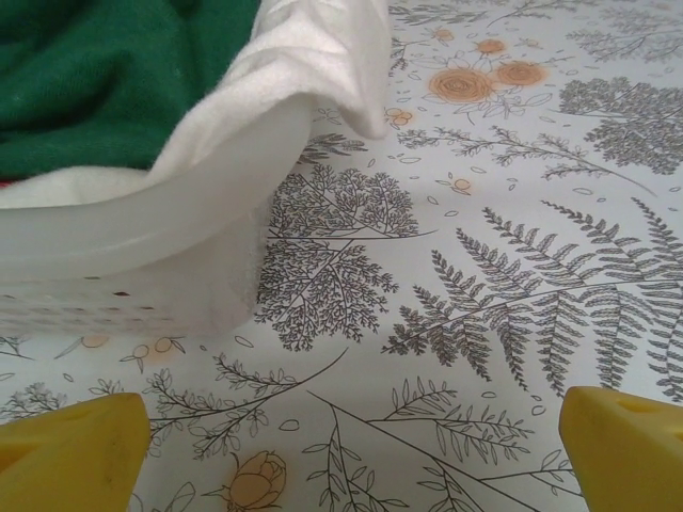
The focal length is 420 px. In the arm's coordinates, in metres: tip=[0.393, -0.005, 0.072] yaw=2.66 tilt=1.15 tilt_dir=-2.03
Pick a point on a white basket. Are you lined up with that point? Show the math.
White basket: pixel (160, 229)
Going straight down, the gripper lands at: (361, 468)
Offset right in the picture ~ -0.030 m
Offset up in the picture ~ 0.015 m
Picture right, in the arm's axes = (cos(yaw), sin(yaw)) = (cos(2.66), sin(2.66)) = (-0.886, 0.463)
Picture up, in the arm's axes = (-sin(yaw), cos(yaw)) = (-0.463, -0.886)
Move = offset right * picture right + offset up * picture up = -0.030 * (-0.886, 0.463) + 0.015 * (-0.463, -0.886) = (0.020, -0.027) m
Goal = tip + move = (0.393, -0.005) + (0.020, -0.027) = (0.413, -0.032) m
Length of the move = sqrt(0.020**2 + (-0.027)**2) = 0.034 m
Lined up (within 0.02 m)? 0.034 >= 0.02, so no
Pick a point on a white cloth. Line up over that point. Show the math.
White cloth: pixel (310, 53)
Going straight down, the gripper lands at: (361, 468)
Offset right in the picture ~ -0.005 m
Offset up in the picture ~ 0.048 m
Picture right, in the arm's axes = (cos(yaw), sin(yaw)) = (cos(2.66), sin(2.66)) = (-0.886, 0.463)
Picture up, in the arm's axes = (-sin(yaw), cos(yaw)) = (-0.463, -0.886)
Move = offset right * picture right + offset up * picture up = -0.005 * (-0.886, 0.463) + 0.048 * (-0.463, -0.886) = (-0.018, -0.045) m
Goal = tip + move = (0.393, -0.005) + (-0.018, -0.045) = (0.375, -0.050) m
Length of the move = sqrt((-0.018)**2 + (-0.045)**2) = 0.048 m
Lined up already (within 0.02 m)? 0.048 >= 0.02, so no
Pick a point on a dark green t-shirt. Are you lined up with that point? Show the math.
Dark green t-shirt: pixel (107, 75)
Going straight down, the gripper lands at: (361, 468)
Offset right in the picture ~ -0.055 m
Offset up in the picture ~ 0.063 m
Picture right, in the arm's axes = (cos(yaw), sin(yaw)) = (cos(2.66), sin(2.66)) = (-0.886, 0.463)
Picture up, in the arm's axes = (-sin(yaw), cos(yaw)) = (-0.463, -0.886)
Move = offset right * picture right + offset up * picture up = -0.055 * (-0.886, 0.463) + 0.063 * (-0.463, -0.886) = (0.020, -0.081) m
Goal = tip + move = (0.393, -0.005) + (0.020, -0.081) = (0.413, -0.086) m
Length of the move = sqrt(0.020**2 + (-0.081)**2) = 0.083 m
Lined up (within 0.02 m)? 0.083 >= 0.02, so no
